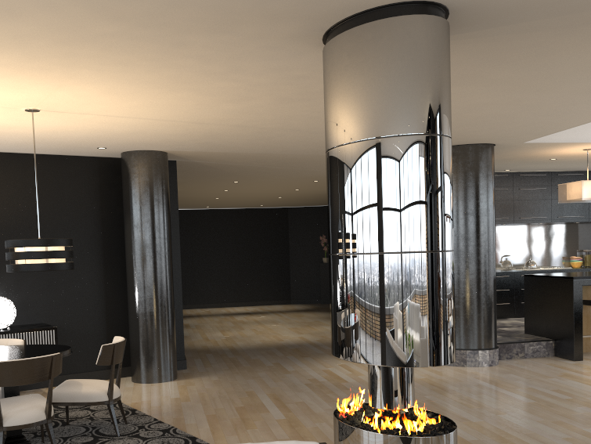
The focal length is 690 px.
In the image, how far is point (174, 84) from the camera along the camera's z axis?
5079mm

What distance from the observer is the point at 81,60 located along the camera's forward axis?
440 centimetres

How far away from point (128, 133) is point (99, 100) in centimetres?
150

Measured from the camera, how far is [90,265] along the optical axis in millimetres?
8354

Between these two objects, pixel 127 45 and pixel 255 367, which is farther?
pixel 255 367

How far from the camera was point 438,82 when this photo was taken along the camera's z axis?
360 cm

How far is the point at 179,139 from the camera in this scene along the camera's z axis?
7.49 meters

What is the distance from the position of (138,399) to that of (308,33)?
4585mm

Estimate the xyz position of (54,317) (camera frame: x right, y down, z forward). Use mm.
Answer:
(-2855, 1127, 8069)

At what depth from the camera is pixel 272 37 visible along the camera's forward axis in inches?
161

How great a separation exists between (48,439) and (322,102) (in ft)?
11.9

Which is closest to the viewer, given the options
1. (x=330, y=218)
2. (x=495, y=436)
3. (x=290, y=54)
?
(x=330, y=218)

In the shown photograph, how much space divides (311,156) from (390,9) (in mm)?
5541

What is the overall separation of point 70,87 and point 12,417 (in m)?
2.42

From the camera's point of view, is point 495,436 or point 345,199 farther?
point 495,436

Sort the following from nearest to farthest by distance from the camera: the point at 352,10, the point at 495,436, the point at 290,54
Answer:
the point at 352,10 < the point at 290,54 < the point at 495,436

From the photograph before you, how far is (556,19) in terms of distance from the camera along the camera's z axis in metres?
3.96

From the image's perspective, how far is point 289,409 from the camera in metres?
6.48

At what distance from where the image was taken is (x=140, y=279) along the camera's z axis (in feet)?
26.5

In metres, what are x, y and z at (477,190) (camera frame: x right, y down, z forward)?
(2.21, -0.37, 8.55)

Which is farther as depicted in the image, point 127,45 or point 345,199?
point 127,45

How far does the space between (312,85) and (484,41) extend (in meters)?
1.40

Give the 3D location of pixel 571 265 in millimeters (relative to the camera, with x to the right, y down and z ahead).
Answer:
(5095, 815, 12804)
